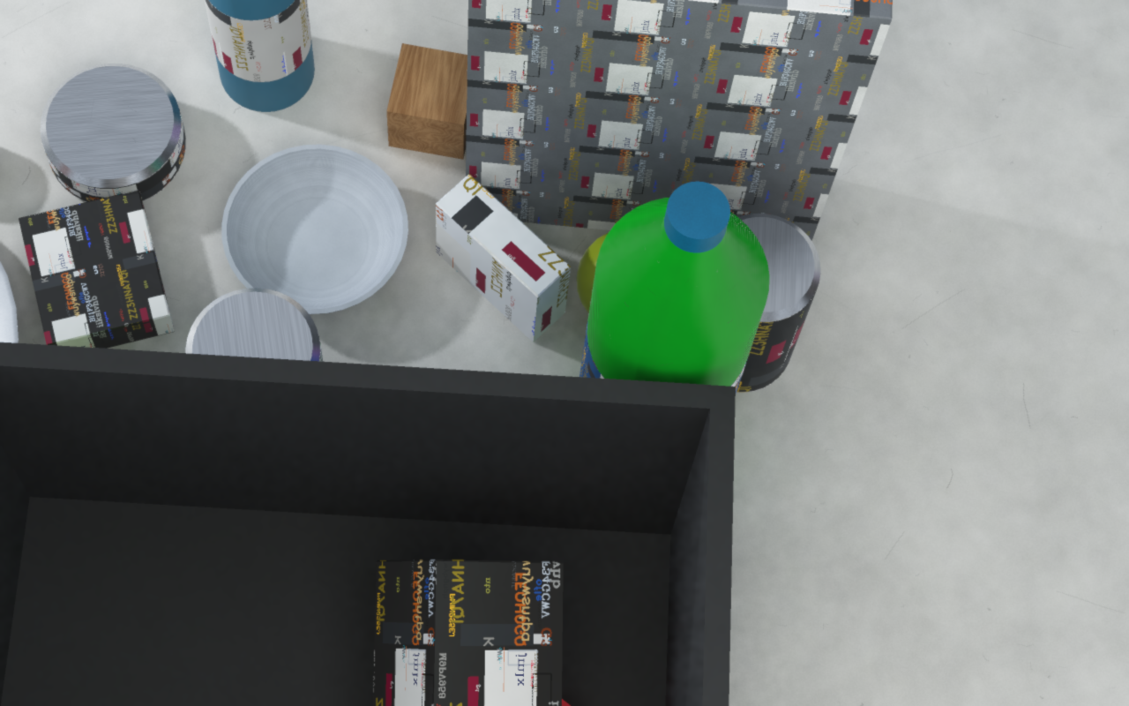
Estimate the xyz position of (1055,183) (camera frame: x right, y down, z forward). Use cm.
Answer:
(31.0, -10.7, 143.7)

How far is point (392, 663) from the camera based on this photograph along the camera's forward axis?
1.20 meters

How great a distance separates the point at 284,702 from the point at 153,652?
8.0cm

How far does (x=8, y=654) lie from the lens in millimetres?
1294

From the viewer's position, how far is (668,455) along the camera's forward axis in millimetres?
1206

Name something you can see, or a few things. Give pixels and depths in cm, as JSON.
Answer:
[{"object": "bowl", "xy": [316, 227], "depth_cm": 139.8}, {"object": "cube", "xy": [429, 101], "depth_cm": 138.4}]

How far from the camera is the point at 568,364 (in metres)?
1.38

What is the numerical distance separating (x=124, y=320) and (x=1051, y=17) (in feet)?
2.05

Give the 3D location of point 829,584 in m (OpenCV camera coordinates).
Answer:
(0.155, 0.136, 1.335)

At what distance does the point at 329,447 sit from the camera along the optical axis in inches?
48.04

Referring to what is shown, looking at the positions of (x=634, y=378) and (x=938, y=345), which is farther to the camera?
(x=938, y=345)

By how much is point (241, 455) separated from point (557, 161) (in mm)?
255

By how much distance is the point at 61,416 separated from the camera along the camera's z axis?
1194 mm

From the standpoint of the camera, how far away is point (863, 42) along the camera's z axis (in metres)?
1.17

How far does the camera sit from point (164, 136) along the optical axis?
1381 mm

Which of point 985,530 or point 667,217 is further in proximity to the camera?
point 985,530

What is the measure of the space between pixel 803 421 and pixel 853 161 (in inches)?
7.01

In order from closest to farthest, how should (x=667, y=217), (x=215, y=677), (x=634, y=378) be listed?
(x=667, y=217)
(x=634, y=378)
(x=215, y=677)
